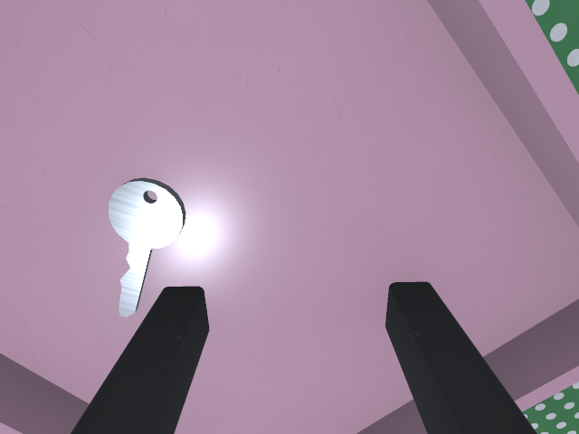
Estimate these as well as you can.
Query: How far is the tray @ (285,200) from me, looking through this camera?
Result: 3.9 in
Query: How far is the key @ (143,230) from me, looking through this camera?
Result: 3.9 in
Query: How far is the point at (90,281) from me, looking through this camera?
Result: 4.3 in
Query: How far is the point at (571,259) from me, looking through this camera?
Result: 4.3 in
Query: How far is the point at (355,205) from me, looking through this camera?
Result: 3.9 in
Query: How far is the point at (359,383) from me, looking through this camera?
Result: 5.1 in
